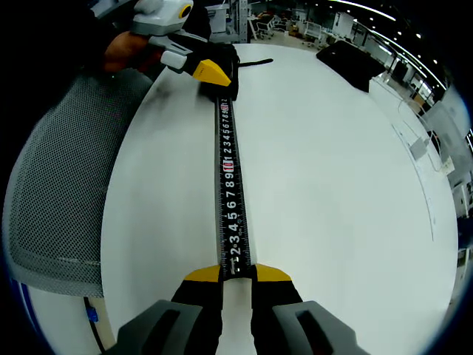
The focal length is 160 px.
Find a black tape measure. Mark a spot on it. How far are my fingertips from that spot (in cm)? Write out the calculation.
Where the fingertips would meet: at (242, 259), depth ~ 12.5 cm
Black tape measure: at (235, 262), depth ~ 10.6 cm
Ahead = object depth - fingertip depth = 10.6 - 12.5 = -1.9 cm
Right of the fingertips ~ -0.6 cm
Down from the fingertips ~ -0.7 cm
Straight-line distance = sqrt(ahead**2 + right**2 + down**2) = sqrt((-1.9)**2 + (-0.6)**2 + (-0.7)**2) = 2.1 cm
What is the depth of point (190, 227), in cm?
14.0
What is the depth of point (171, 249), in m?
0.131
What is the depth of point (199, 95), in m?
0.223
